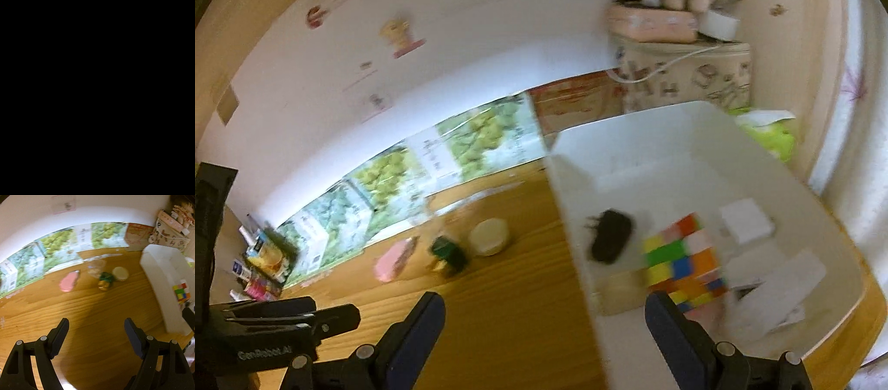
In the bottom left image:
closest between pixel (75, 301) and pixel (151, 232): Pixel (75, 301)
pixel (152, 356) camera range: 5 cm
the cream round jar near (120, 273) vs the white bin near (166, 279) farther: The cream round jar
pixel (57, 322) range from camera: 23 cm
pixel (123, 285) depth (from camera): 28 cm
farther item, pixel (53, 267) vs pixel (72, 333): Pixel (53, 267)
